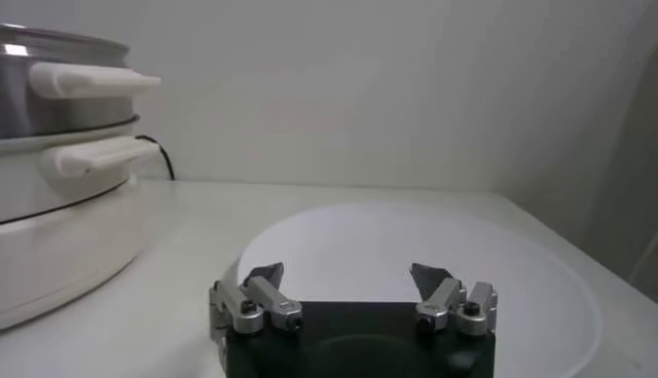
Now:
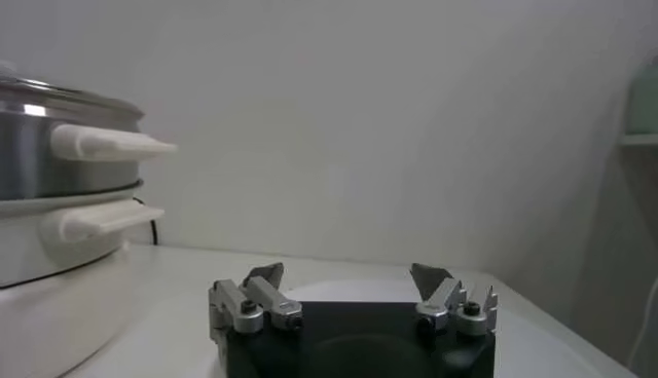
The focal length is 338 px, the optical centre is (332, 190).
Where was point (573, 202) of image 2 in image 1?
[595, 117]
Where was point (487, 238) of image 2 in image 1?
[499, 159]
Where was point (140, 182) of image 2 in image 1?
[136, 117]
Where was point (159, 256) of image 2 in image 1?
[173, 189]
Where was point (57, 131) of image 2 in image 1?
[33, 70]
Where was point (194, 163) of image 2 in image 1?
[198, 98]
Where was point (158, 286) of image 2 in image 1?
[175, 216]
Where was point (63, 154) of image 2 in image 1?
[43, 93]
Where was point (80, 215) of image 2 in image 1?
[74, 151]
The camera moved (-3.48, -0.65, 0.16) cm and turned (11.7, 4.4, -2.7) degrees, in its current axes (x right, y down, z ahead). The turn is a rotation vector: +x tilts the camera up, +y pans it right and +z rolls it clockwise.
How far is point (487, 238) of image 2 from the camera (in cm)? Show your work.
Same point in image 1: (499, 159)
Lens distortion: small
Without the rotation = (499, 159) rotated by (-11.7, -4.4, 2.7) degrees = (468, 235)
Parallax in x = 468 - 487 = -19 px
Pixels from centre = 468 - 332 = 136 px
Depth = (focal length * move right - pixels from centre * move ahead) / parallax = (338 * (-3.48) - 136 * 0.16) / (-19) = (-1176.24 - 21.76) / (-19) = -1198 / (-19) = 63.1 cm
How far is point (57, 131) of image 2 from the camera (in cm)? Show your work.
Same point in image 1: (33, 70)
Lens distortion: small
Without the rotation = (33, 70) rotated by (-11.7, -4.4, 2.7) degrees = (7, 123)
Parallax in x = 7 - 57 = -50 px
Pixels from centre = 7 - 332 = -325 px
Depth = (focal length * move right - pixels from centre * move ahead) / parallax = (338 * (-3.48) - (-325) * 0.16) / (-50) = (-1176.24 - (-52)) / (-50) = -1124.24 / (-50) = 22.5 cm
